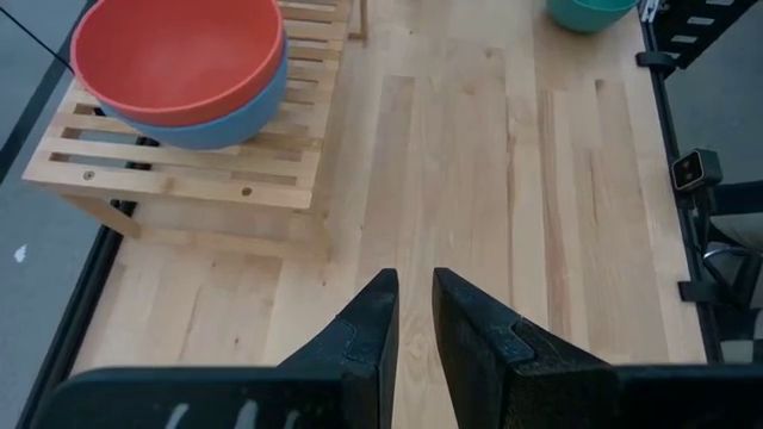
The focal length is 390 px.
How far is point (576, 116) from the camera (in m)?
0.576
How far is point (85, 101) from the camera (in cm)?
36.2
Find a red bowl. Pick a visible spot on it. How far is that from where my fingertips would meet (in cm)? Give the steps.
Where the fingertips would meet: at (420, 285), depth ~ 11.0 cm
Red bowl: at (179, 54), depth ~ 32.8 cm
Ahead = object depth - fingertip depth = 32.8 - 11.0 = 21.8 cm
Right of the fingertips ~ -18.6 cm
Down from the fingertips ~ -16.0 cm
Total distance = sqrt(ahead**2 + right**2 + down**2) = sqrt(21.8**2 + (-18.6)**2 + (-16.0)**2) = 32.8 cm
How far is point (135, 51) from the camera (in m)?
0.308
